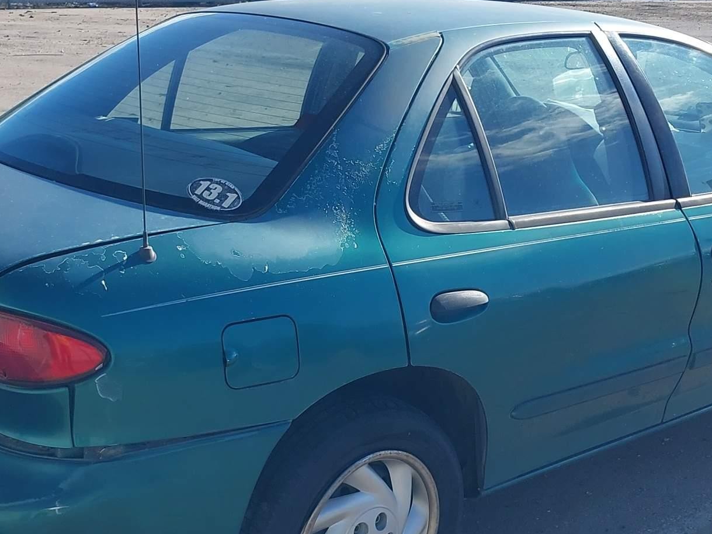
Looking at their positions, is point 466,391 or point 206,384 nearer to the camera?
point 206,384

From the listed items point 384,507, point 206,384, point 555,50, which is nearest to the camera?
point 206,384

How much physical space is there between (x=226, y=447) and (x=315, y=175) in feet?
2.40

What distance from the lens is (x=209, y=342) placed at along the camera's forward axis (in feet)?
8.54

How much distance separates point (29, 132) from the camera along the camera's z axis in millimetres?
3532

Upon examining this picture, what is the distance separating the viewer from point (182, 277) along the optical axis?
2.63 metres

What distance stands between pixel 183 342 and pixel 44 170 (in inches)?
37.4

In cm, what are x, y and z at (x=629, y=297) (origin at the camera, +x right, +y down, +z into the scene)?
(82, 9, 352)

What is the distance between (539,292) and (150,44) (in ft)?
4.99

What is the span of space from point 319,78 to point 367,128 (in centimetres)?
30

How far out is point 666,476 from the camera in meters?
4.35

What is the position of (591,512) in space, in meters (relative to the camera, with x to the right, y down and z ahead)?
(0.81, 0.85, 4.05)

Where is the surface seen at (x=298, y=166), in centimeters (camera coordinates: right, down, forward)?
(-15, -26, 298)

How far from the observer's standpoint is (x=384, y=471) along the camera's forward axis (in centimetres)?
308

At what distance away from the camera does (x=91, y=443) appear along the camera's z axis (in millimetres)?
2532

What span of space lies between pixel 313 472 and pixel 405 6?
5.35 feet

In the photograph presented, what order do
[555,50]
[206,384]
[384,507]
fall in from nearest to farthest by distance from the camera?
1. [206,384]
2. [384,507]
3. [555,50]

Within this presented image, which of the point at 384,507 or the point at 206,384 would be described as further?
the point at 384,507

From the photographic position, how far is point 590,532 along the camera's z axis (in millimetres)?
3908

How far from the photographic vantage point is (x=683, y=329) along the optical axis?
3755 millimetres

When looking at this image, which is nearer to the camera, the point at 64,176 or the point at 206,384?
the point at 206,384

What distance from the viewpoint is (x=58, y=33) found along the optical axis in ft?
65.4

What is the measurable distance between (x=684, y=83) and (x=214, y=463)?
2.26 meters
